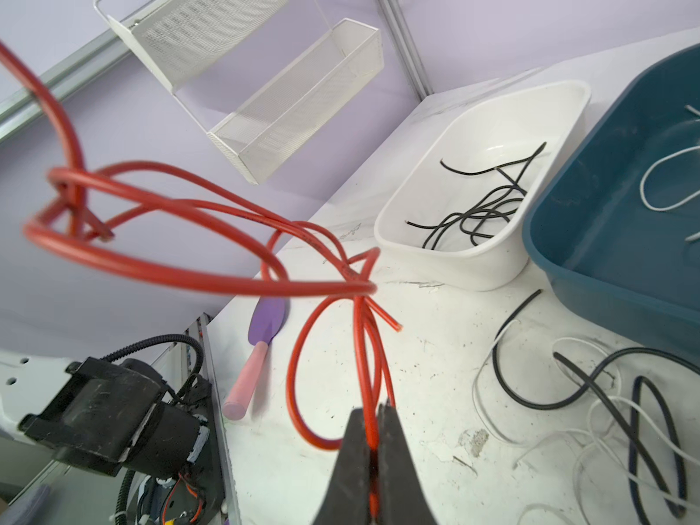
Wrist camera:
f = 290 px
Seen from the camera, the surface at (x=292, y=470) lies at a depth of 27.7 centimetres.
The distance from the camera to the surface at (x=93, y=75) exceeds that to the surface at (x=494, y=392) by 24.7 centimetres.
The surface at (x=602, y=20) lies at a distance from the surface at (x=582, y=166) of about 37.4 centimetres.
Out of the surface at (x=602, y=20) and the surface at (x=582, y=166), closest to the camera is the surface at (x=582, y=166).
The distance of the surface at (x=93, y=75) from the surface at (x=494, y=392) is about 65.1 centimetres.
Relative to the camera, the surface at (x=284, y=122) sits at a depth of 47.0 centimetres.
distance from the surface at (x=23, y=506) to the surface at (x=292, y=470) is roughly 50.0 centimetres
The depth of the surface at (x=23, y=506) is 48.1 centimetres.
